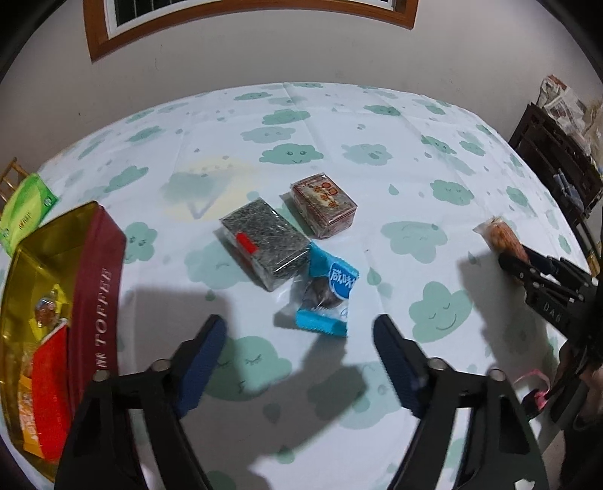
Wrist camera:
Is the camera more than 4 cm away from pixel (x=454, y=372)? -> Yes
Camera-wise, pixel (x=429, y=332) or pixel (x=173, y=117), which is closer? -> Pixel (x=429, y=332)
So how far away from us is pixel (x=121, y=351) in this picture? -> 12.3 cm
Which is at a greater distance from the camera, pixel (x=495, y=221) or pixel (x=121, y=261)? -> Pixel (x=495, y=221)
